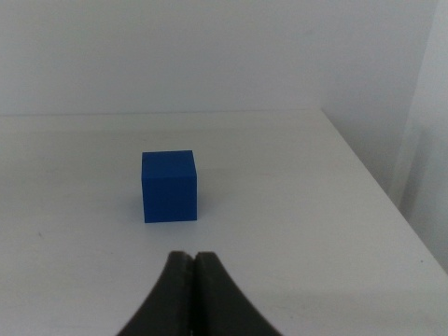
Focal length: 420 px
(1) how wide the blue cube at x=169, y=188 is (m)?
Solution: 0.049 metres.
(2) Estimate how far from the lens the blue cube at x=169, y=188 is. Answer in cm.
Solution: 38.4 centimetres.
